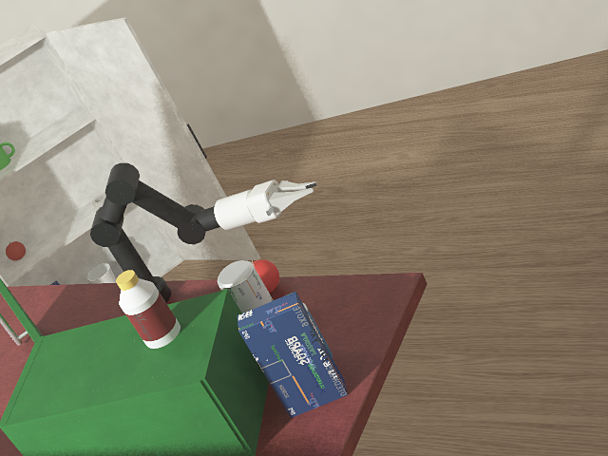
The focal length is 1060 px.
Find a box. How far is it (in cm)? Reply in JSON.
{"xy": [292, 354], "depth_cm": 153.2}
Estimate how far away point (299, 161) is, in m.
4.027
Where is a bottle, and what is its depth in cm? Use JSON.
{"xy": [146, 310], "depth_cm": 153.9}
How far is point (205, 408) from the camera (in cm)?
150.7
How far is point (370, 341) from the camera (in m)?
1.661
